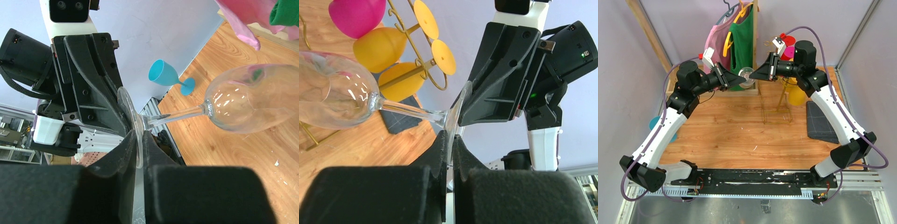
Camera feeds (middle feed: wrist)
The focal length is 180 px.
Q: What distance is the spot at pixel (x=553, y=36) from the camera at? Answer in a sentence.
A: The depth is 24.7 cm.
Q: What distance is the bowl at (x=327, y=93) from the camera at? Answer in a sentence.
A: The depth is 13.7 cm.
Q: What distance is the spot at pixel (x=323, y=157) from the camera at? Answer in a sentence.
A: The depth is 42.9 cm.
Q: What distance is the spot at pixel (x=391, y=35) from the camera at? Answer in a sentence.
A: The depth is 36.0 cm.
